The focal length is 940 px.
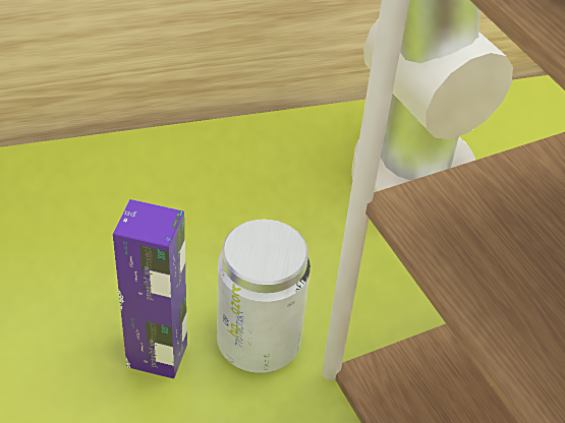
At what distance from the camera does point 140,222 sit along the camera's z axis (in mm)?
729

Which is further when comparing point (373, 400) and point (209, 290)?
point (209, 290)

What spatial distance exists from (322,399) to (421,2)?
36.0 centimetres

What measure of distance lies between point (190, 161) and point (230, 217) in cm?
9.5

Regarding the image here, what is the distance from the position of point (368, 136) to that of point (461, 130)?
1.016 feet

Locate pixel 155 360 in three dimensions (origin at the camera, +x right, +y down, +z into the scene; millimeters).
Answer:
(-113, 132, 832)

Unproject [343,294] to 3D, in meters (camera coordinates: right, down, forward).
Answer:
(0.049, 0.067, 0.766)

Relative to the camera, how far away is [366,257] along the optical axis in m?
0.960

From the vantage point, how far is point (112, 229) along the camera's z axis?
3.168 feet

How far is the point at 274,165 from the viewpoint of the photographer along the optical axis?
1045 millimetres

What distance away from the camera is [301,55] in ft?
3.528

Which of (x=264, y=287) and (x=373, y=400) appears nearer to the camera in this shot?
(x=264, y=287)

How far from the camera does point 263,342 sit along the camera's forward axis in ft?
2.678

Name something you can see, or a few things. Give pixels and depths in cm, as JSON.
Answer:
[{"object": "box", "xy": [152, 286], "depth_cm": 75.5}, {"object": "jar", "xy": [262, 295], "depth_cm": 77.4}]

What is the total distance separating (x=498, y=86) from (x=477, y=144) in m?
0.186

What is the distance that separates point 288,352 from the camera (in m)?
0.844

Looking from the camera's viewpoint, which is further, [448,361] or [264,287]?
[448,361]

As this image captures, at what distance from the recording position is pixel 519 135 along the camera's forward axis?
1103 millimetres
